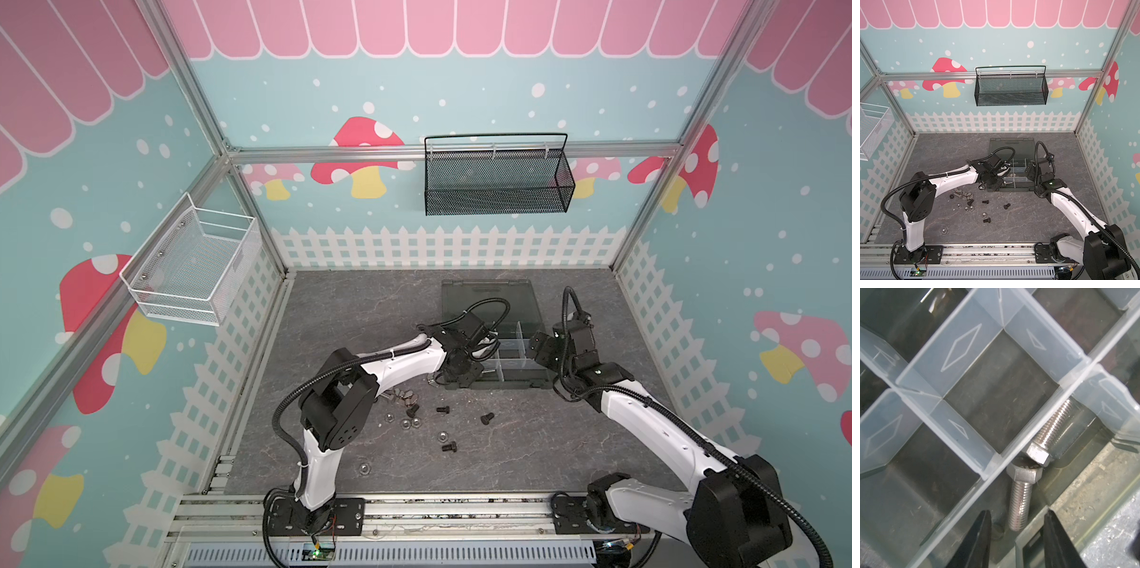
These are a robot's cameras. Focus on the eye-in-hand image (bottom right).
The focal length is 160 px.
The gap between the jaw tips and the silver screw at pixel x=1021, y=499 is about 0.025 meters.
